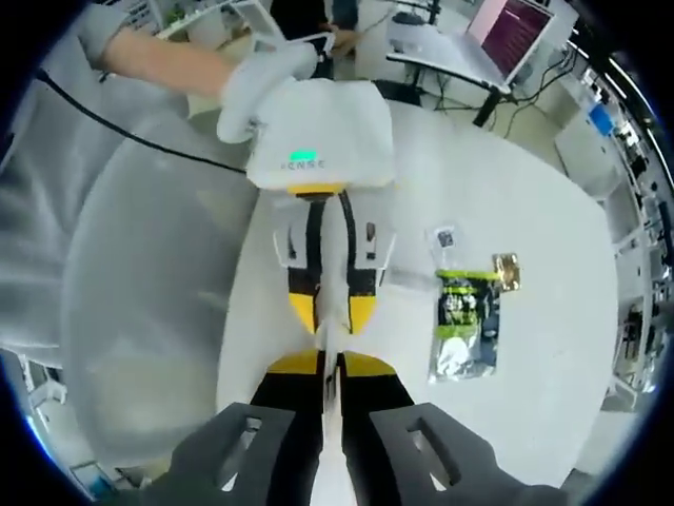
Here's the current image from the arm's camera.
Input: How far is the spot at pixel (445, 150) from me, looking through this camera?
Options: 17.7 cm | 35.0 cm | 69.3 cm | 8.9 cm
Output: 35.0 cm
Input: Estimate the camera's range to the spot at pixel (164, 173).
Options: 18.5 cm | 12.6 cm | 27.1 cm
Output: 18.5 cm
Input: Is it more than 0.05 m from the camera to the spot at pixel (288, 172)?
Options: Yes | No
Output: Yes
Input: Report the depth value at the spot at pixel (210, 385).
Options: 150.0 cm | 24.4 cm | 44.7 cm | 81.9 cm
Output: 24.4 cm
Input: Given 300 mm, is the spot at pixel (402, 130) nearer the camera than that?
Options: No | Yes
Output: No
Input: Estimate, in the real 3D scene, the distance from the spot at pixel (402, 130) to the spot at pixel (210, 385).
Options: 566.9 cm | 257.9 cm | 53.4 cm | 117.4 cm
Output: 53.4 cm
